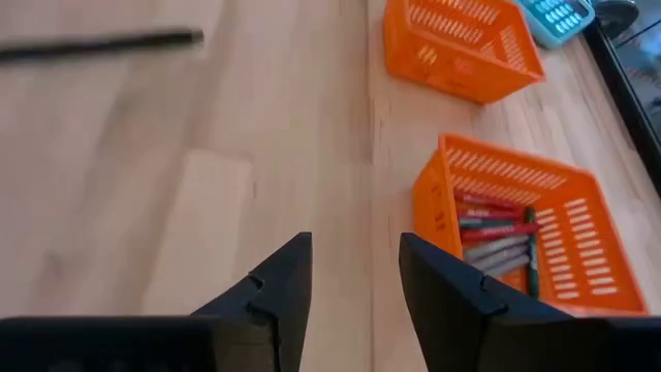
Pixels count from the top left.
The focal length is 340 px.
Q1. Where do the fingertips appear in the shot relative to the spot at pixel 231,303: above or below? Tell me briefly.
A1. In the shot, the fingertips are above the spot at pixel 231,303.

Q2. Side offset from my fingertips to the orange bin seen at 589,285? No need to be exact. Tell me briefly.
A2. Approximately 19 cm right.

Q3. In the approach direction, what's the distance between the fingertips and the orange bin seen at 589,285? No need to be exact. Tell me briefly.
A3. 12 cm or so.

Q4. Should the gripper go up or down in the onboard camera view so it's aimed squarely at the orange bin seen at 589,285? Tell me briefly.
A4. Down, in its own frame.

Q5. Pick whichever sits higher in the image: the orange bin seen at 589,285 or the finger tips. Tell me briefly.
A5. In the image, the finger tips appear higher than the orange bin seen at 589,285.

